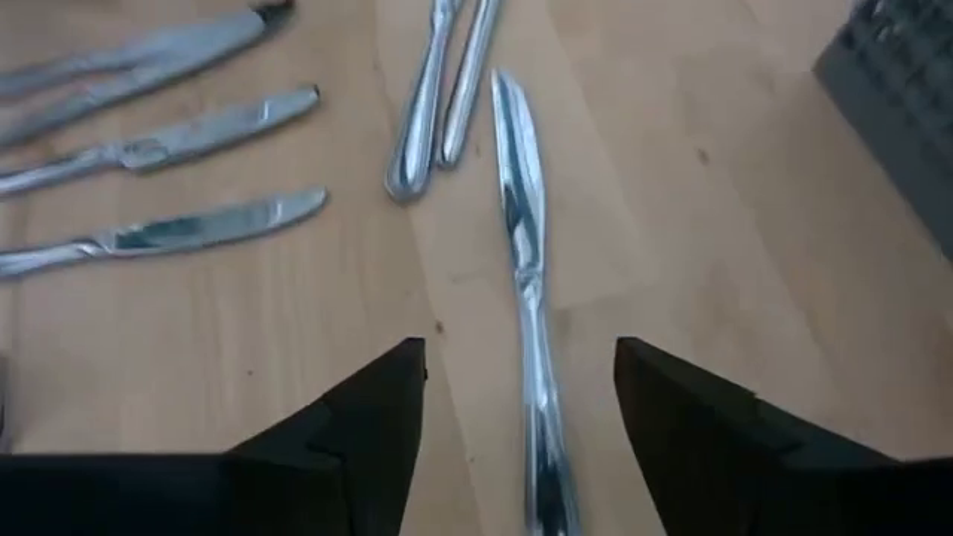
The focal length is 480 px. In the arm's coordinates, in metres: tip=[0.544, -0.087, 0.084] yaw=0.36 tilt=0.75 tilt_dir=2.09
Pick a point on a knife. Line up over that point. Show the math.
Knife: pixel (520, 255)
Where the gripper would land: (536, 398)
Error right in the picture ~ -0.004 m
Error up in the picture ~ 0.059 m
Picture right, in the arm's axes = (cos(yaw), sin(yaw)) = (cos(0.36), sin(0.36)) = (0.936, 0.352)
Picture up, in the arm's axes = (-sin(yaw), cos(yaw)) = (-0.352, 0.936)
Move = error right * picture right + error up * picture up = -0.004 * (0.936, 0.352) + 0.059 * (-0.352, 0.936) = (-0.025, 0.054) m
Target = tip + move = (0.544, -0.087) + (-0.025, 0.054) = (0.519, -0.033) m
Length of the move = sqrt((-0.025)**2 + 0.054**2) = 0.060 m
Lined up before the move (within 0.02 m)? 0.060 >= 0.02, so no
